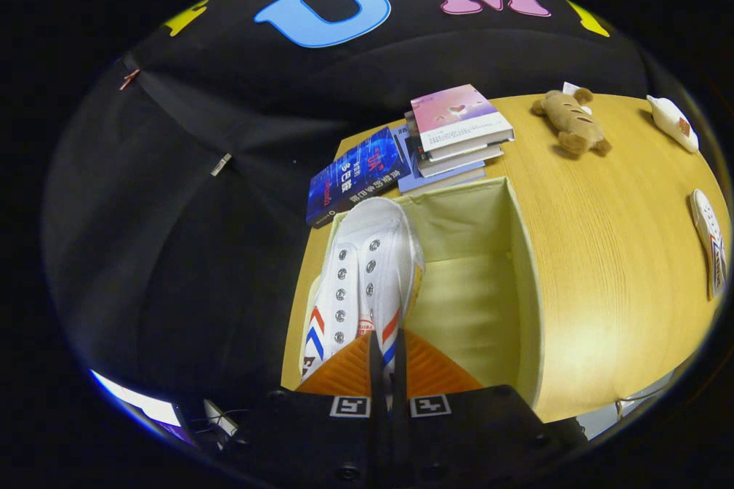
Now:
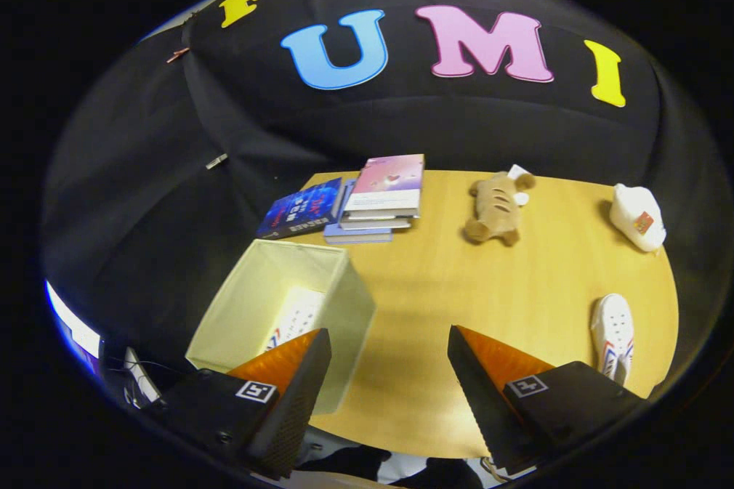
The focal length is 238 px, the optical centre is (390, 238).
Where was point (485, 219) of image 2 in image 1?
[577, 131]
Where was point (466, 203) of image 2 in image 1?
[538, 123]
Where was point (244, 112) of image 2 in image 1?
[234, 103]
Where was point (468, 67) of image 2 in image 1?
[476, 5]
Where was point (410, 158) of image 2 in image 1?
[460, 89]
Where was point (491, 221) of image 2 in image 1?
[583, 132]
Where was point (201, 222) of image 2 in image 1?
[229, 234]
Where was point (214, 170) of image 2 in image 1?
[221, 175]
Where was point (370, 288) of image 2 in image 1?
hidden
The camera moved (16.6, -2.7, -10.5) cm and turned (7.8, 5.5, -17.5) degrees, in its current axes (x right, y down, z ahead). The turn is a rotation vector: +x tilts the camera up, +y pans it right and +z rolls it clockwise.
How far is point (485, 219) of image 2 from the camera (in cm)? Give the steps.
Match in image 1: (577, 131)
Lens distortion: too large to triangulate
Depth by eye ≈ 45.6 cm
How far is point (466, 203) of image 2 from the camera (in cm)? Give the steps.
Match in image 1: (538, 123)
Lens distortion: too large to triangulate
Depth by eye ≈ 59.5 cm
